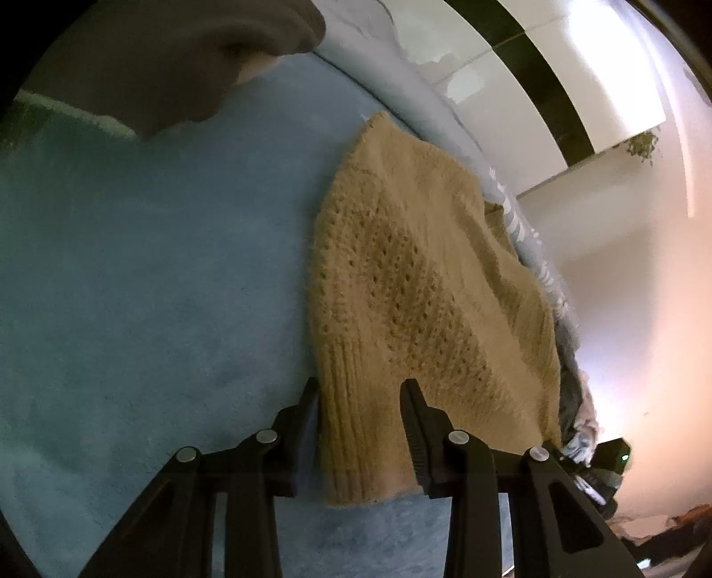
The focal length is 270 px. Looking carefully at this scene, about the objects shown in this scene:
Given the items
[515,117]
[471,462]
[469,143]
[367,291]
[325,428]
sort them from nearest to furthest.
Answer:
[471,462]
[325,428]
[367,291]
[469,143]
[515,117]

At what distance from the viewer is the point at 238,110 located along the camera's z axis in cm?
14.9

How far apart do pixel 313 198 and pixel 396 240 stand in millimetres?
63

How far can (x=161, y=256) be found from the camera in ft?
0.29

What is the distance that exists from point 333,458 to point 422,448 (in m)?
0.05

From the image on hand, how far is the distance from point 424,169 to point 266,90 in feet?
0.60

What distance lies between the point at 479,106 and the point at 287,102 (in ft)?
5.60

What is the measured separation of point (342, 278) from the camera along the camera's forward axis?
0.14 metres

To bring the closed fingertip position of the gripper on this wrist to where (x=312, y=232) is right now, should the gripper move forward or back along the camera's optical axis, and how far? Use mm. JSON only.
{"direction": "forward", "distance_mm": 26}

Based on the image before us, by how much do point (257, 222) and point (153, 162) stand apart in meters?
0.07

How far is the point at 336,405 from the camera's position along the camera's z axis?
11.0 cm

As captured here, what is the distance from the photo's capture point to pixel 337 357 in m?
0.12

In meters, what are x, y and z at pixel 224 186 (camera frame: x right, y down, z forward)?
(-0.074, -0.068, 0.123)

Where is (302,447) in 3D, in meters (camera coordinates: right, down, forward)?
(-0.017, 0.040, 0.073)

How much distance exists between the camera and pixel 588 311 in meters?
1.78

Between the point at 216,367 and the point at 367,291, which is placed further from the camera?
the point at 367,291

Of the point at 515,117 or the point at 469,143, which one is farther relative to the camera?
the point at 515,117

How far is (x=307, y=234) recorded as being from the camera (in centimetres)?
15.4

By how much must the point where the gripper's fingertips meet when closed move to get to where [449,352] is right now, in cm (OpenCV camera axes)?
(5.5, -1.0, 3.1)

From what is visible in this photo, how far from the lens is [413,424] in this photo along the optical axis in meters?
0.09

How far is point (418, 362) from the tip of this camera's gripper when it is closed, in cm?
4.1

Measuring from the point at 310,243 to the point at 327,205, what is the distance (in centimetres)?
2.8

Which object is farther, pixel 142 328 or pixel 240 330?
pixel 240 330

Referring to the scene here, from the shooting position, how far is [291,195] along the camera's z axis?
0.16 meters

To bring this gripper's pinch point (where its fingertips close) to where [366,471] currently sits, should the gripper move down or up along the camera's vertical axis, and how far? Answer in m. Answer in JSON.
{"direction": "down", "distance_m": 0.034}

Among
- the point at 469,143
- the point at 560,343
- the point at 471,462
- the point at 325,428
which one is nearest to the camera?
the point at 471,462

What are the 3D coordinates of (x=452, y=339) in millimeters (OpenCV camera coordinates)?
(57, 16, 162)
